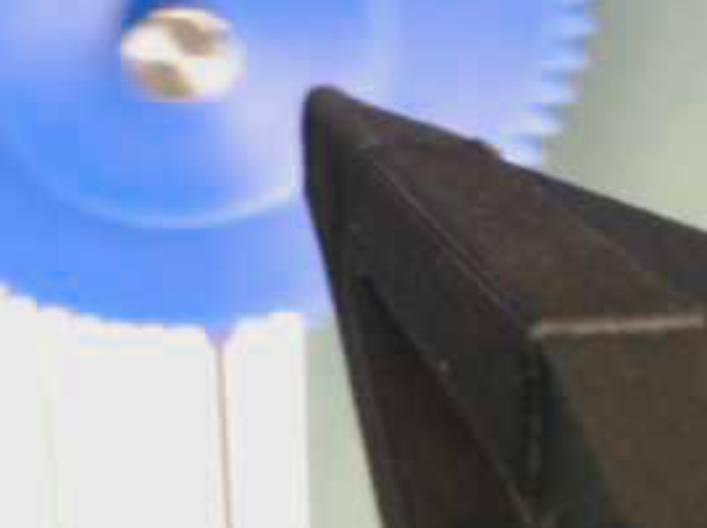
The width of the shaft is 1.4 centimetres.
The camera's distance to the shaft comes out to 20.1 centimetres.
